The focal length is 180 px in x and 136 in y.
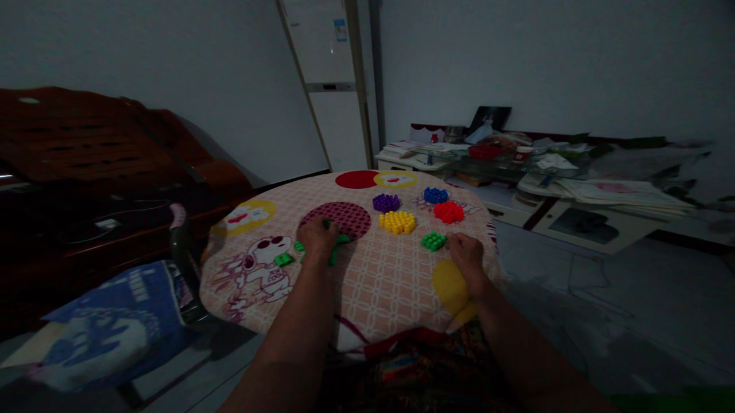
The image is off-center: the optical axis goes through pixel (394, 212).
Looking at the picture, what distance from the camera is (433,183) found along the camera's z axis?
30.40 inches

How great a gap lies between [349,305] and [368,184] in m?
0.586

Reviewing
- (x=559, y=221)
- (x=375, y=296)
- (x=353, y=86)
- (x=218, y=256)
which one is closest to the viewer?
(x=375, y=296)

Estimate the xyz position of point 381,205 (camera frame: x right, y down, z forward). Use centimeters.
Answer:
(-4.3, -2.9, 57.7)

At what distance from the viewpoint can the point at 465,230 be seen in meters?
0.504

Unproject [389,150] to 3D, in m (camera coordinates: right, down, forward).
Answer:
(-0.039, -0.623, 1.385)

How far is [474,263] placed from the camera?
35.8 centimetres

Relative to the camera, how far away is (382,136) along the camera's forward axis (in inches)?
72.93

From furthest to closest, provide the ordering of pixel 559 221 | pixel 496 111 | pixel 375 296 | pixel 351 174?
pixel 496 111 > pixel 559 221 > pixel 351 174 > pixel 375 296

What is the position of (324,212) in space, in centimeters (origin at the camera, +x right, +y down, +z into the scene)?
(-23.5, 0.0, 60.1)

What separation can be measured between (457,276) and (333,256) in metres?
0.281

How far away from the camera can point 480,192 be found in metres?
1.305

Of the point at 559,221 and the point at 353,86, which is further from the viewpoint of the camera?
the point at 353,86

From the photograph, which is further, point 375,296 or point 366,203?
point 366,203

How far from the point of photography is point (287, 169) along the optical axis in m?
1.672

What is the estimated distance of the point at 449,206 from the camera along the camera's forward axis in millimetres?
542

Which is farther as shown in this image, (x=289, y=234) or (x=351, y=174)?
(x=351, y=174)

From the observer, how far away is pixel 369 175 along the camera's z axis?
84.6 centimetres

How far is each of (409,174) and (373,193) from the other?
0.261m

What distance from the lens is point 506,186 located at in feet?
4.413

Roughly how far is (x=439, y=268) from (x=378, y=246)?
0.531 feet

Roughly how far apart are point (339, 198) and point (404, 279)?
17.89 inches

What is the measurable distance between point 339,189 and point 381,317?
0.601m
